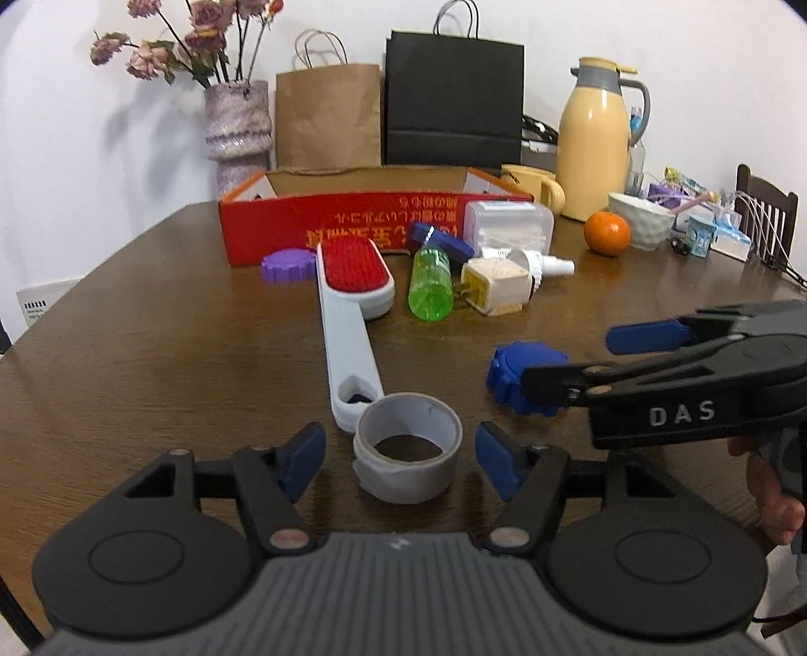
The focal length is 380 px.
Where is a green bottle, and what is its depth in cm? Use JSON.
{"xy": [429, 285], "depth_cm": 26.3}
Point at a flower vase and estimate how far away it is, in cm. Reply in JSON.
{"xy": [236, 108], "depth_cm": 52.6}
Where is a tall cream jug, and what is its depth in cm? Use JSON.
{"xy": [595, 140], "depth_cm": 50.8}
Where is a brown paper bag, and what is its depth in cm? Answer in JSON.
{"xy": [329, 108], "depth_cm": 59.9}
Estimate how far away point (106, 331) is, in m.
0.253
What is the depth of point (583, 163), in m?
0.539
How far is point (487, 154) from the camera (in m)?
0.627
